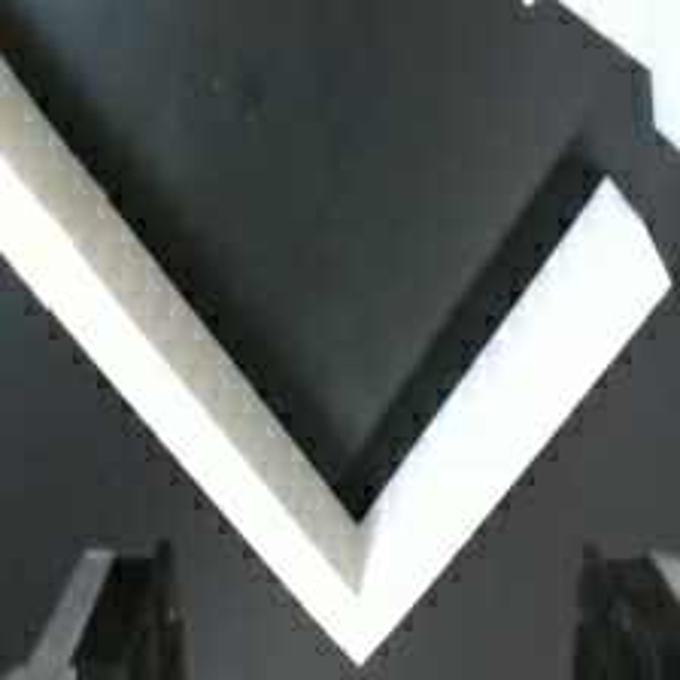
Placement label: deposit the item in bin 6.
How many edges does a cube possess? Twelve edges
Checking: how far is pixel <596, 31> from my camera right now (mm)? I'd say 189mm.
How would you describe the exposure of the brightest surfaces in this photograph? Overexposed, nearly pure white
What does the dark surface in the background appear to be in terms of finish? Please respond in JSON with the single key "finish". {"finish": "smooth and matte"}
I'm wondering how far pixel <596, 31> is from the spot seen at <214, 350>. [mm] About 179mm.
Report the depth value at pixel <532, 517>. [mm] Roughly 255mm from the viewpoint.
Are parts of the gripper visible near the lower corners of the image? Yes, at both corners
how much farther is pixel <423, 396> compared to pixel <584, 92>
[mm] Around 41mm, I think.
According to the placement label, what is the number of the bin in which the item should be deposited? Bin 6
